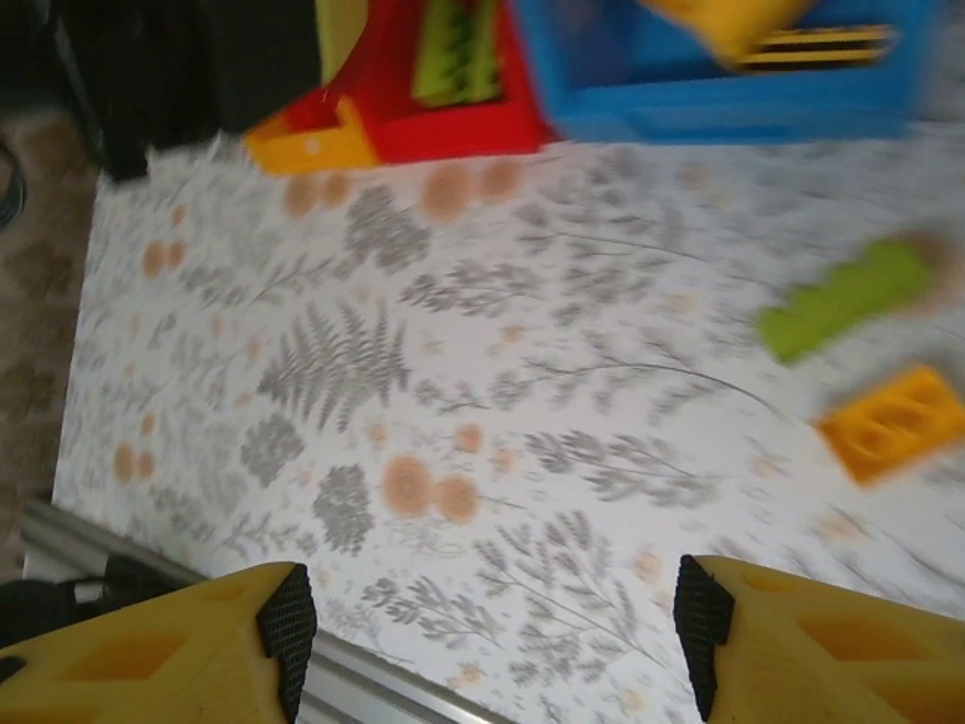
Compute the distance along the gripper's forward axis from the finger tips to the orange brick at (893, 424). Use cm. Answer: 13.0 cm
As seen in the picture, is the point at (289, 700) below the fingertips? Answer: yes
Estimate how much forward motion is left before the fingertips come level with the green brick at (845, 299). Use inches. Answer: 6.0 in
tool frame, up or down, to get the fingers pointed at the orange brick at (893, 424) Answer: down
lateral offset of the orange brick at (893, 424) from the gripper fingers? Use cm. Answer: right: 16.2 cm
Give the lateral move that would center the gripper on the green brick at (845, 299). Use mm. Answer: right: 145 mm
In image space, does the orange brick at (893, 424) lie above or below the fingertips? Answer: above
